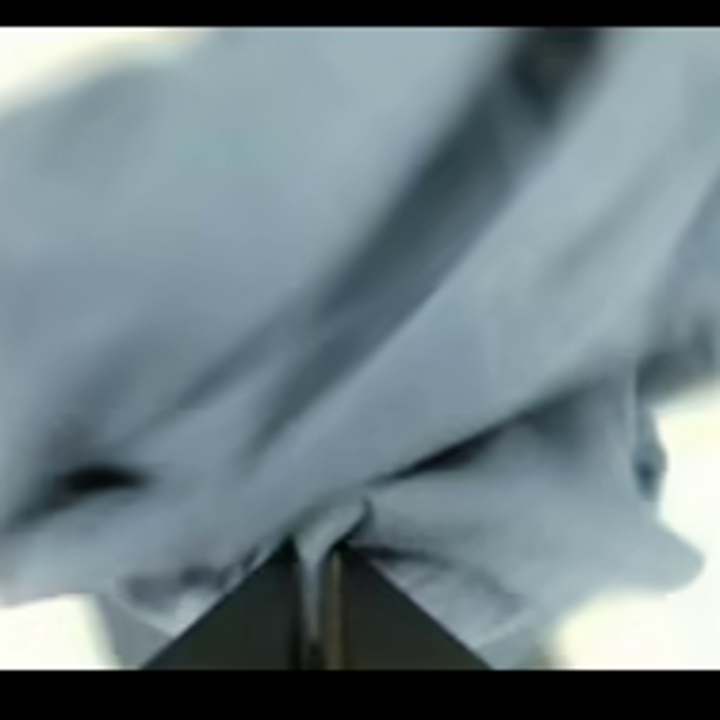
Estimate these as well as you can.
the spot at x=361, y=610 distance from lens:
6 inches
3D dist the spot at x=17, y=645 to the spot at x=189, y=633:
9 inches
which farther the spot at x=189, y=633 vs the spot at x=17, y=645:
The spot at x=17, y=645
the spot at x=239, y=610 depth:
6 inches
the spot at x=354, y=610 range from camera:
6 inches
